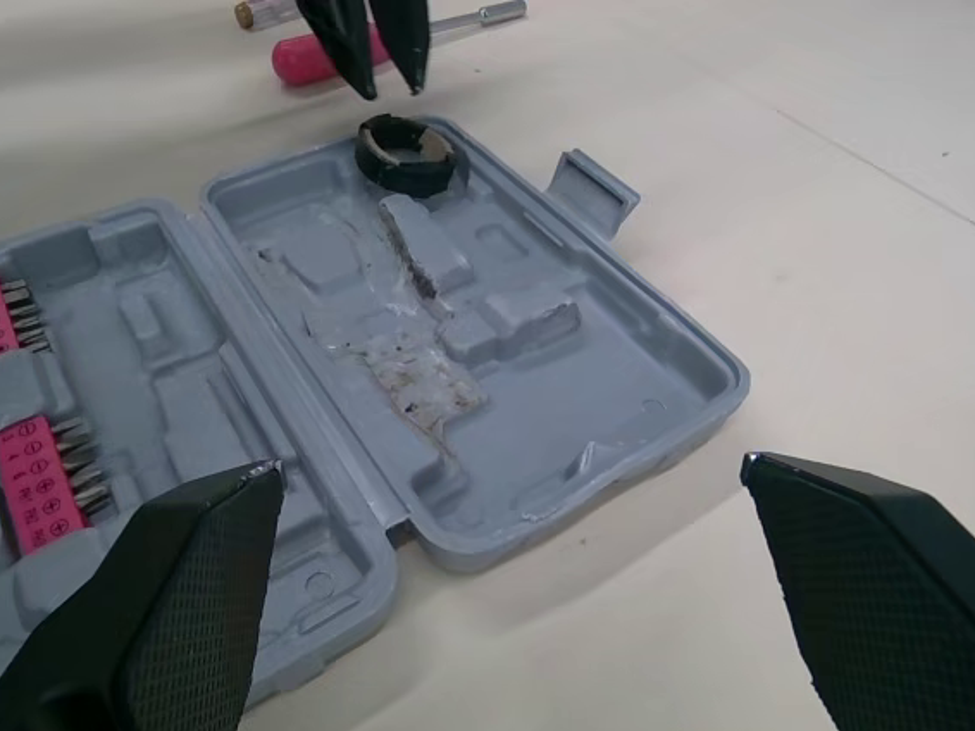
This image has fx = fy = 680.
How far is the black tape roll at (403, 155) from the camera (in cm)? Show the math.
Real size ~ 4.4 cm
Edge pixels: (356, 142), (455, 171)
Size in pixels = sqrt((455 - 356)**2 + (171 - 142)**2) = 103 px
Distance from the camera = focal length * real size / size in pixels = 680 * 4.4 / 103 = 29.0 cm
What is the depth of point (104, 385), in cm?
23.5
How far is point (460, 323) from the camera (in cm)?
24.7
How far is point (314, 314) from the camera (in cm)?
26.1
